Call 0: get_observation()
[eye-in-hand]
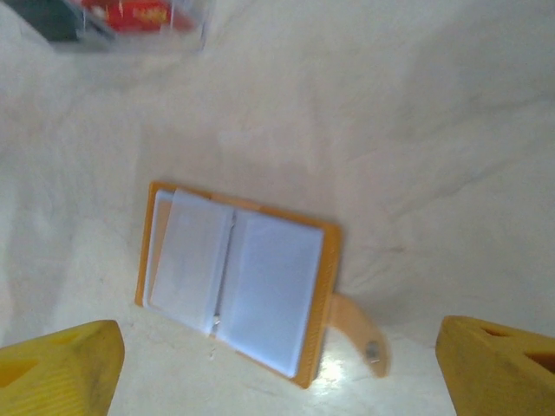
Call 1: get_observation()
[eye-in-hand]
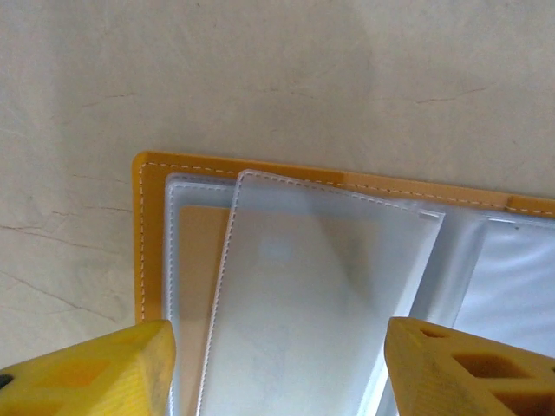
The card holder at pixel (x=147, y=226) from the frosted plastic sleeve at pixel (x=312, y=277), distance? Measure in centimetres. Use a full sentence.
The distance of the card holder at pixel (x=147, y=226) from the frosted plastic sleeve at pixel (x=312, y=277) is about 5.1 centimeters.
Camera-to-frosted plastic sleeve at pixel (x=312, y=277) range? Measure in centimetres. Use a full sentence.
Along the camera's viewing axis, the frosted plastic sleeve at pixel (x=312, y=277) is 9.8 centimeters out.
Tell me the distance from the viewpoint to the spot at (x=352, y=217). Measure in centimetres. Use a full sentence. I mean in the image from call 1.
The spot at (x=352, y=217) is at a depth of 9.2 centimeters.
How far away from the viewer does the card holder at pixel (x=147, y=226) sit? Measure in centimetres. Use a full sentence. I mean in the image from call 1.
The card holder at pixel (x=147, y=226) has a depth from the camera of 10.1 centimeters.
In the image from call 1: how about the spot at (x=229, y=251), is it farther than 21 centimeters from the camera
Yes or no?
no
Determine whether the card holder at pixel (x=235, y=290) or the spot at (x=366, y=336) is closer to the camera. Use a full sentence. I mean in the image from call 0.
For the card holder at pixel (x=235, y=290) versus the spot at (x=366, y=336), closer to the camera is the spot at (x=366, y=336).
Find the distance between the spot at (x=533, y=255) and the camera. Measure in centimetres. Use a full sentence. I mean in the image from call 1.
The range from the camera to the spot at (x=533, y=255) is 8.9 centimeters.
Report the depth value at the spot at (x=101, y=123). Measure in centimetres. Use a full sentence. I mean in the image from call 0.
The scene depth at the spot at (x=101, y=123) is 31.1 centimeters.
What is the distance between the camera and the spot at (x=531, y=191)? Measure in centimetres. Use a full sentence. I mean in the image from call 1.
Relative to the camera, the spot at (x=531, y=191) sits at a depth of 9.1 centimeters.
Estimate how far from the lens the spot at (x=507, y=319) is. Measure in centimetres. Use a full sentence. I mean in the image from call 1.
From where the picture was taken, the spot at (x=507, y=319) is about 9.5 centimeters away.
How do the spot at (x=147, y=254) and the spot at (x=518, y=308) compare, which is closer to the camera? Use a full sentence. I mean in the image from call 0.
Comparing the spot at (x=147, y=254) with the spot at (x=518, y=308), the nearer to the camera is the spot at (x=518, y=308).
